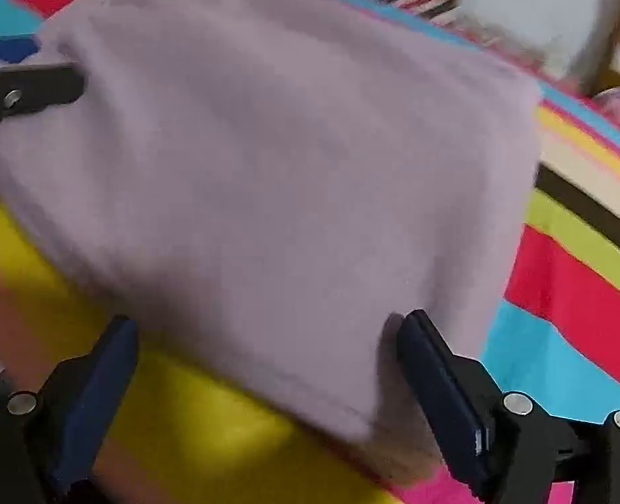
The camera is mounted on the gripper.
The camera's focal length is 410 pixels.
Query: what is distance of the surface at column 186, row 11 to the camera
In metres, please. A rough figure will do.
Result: ~0.19 metres
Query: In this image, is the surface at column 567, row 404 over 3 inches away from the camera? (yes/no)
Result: yes
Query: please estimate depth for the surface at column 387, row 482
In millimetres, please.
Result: ~119 millimetres
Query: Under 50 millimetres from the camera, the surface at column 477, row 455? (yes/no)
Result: no
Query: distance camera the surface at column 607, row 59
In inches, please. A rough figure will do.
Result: ~42 inches
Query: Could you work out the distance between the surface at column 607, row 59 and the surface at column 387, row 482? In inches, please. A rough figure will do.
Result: ~63 inches
